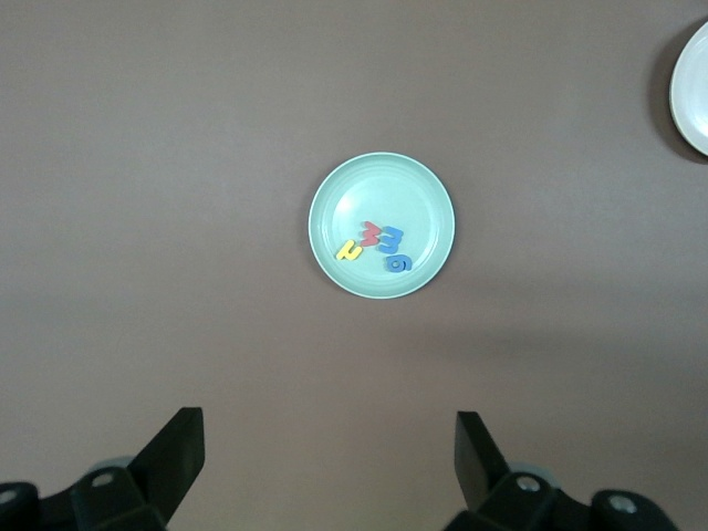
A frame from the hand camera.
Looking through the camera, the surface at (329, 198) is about 23.5 inches away.
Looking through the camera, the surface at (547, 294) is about 24.4 inches away.
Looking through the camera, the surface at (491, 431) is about 25.5 inches away.
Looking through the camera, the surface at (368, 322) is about 24.8 inches away.
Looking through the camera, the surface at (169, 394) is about 25.6 inches away.
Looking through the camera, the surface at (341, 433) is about 25.7 inches away.
